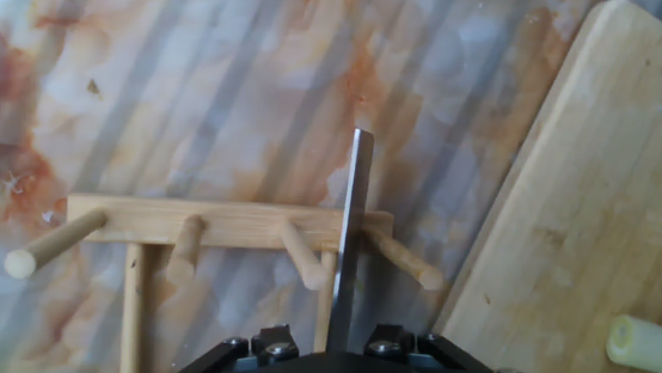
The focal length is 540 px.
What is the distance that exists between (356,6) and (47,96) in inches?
6.13

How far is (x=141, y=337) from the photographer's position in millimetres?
272

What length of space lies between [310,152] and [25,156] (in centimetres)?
13.5

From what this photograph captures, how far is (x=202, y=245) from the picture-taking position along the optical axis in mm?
263

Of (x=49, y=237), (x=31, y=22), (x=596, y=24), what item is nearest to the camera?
(x=49, y=237)

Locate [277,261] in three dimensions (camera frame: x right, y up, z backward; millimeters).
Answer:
(-28, -39, -285)

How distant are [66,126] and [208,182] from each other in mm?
70

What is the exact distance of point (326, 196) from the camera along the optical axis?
28.6 centimetres

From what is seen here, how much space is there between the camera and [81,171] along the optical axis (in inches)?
10.34

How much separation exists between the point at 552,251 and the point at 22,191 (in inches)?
10.64

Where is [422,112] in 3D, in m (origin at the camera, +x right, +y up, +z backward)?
(0.049, 0.040, -0.290)

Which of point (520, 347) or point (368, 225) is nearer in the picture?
point (368, 225)

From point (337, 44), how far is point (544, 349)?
0.200 metres

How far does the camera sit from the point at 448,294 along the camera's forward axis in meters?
0.305

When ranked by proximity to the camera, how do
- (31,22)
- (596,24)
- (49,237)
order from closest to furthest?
(49,237)
(31,22)
(596,24)

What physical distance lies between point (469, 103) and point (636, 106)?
91 mm

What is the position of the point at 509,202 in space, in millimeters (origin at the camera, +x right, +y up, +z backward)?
(95, -9, -286)

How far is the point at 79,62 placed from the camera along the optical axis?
25.7 cm

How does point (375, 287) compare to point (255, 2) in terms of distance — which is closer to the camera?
point (255, 2)

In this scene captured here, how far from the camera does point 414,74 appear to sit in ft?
0.941

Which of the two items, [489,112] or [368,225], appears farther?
[489,112]

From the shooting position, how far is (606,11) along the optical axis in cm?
28.4

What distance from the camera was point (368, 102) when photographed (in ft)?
0.932
